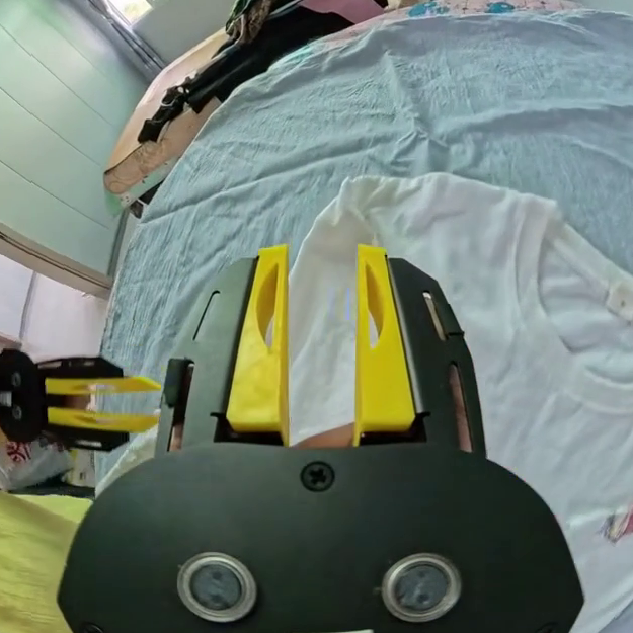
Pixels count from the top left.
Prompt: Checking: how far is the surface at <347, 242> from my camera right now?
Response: About 0.268 meters from the camera.

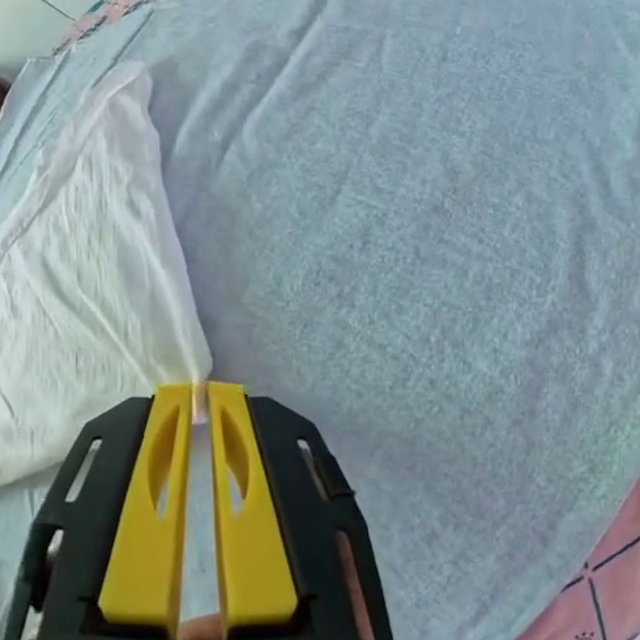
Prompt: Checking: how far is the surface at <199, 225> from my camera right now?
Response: About 0.241 meters from the camera.

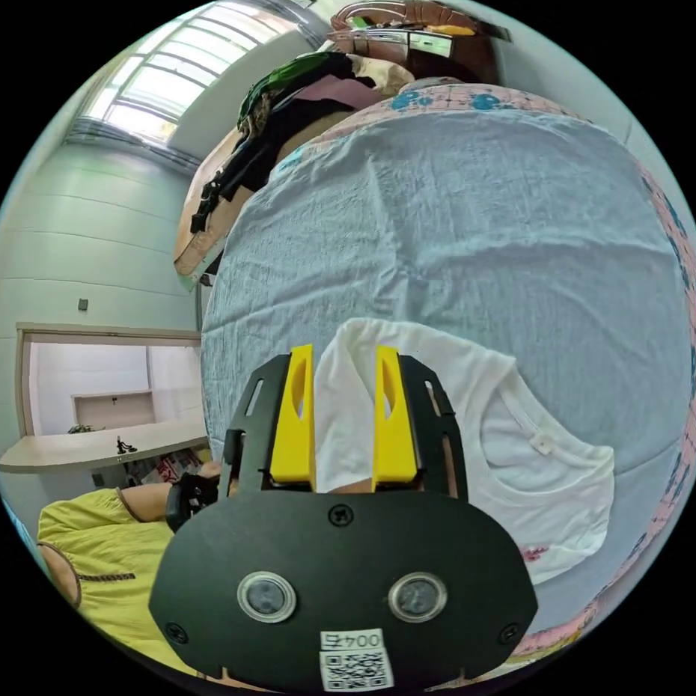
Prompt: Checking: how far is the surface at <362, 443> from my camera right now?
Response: About 0.260 meters from the camera.

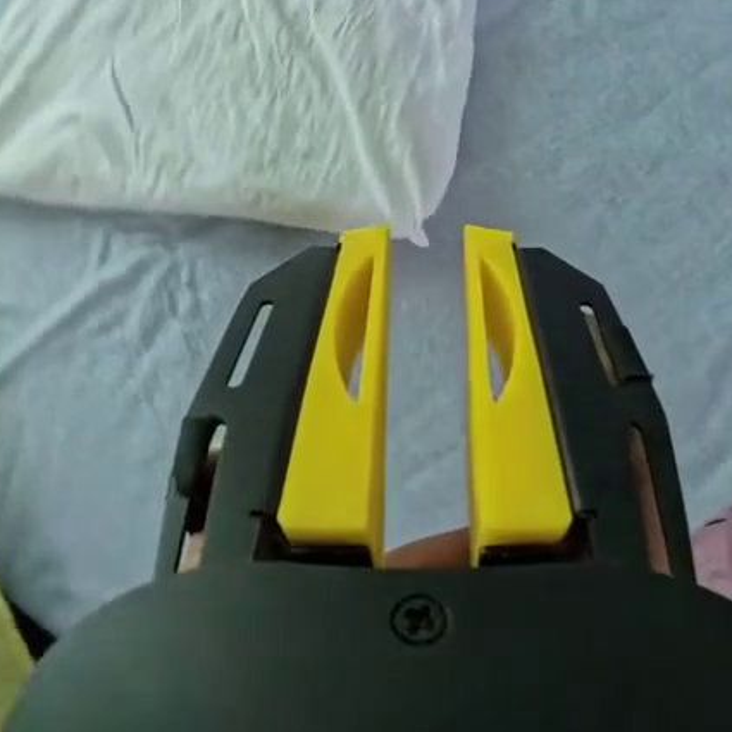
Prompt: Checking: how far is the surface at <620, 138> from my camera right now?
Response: About 0.214 meters from the camera.

